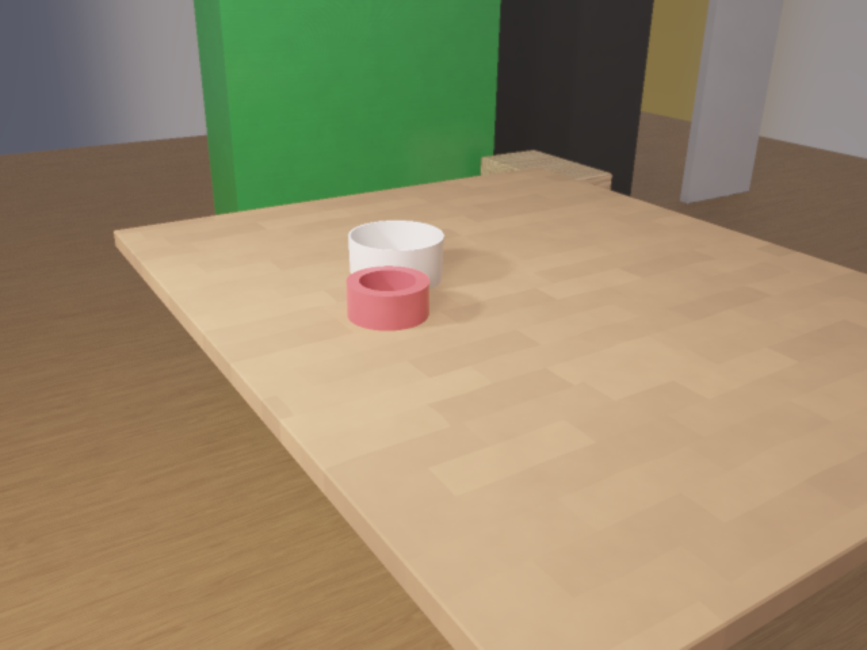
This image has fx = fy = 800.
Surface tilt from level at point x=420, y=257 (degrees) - 89 deg
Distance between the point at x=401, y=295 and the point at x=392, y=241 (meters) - 0.251 m
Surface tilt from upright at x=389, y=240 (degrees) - 1 deg
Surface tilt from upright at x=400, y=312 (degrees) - 0 deg
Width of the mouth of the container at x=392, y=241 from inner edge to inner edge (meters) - 0.134 m
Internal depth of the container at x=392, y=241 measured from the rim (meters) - 0.064 m
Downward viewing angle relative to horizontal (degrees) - 25 deg
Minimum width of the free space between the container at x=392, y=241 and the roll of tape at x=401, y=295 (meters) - 0.010 m
